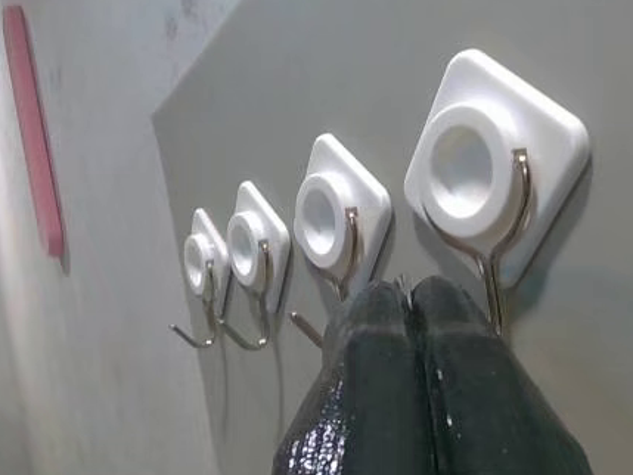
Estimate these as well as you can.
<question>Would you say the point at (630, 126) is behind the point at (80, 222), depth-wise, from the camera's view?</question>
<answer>no</answer>
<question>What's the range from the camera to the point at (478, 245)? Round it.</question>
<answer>5 inches</answer>
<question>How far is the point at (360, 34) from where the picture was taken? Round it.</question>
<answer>7 inches</answer>
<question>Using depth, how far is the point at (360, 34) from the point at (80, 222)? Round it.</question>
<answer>20 inches</answer>
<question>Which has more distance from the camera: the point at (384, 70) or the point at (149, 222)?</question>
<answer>the point at (149, 222)</answer>
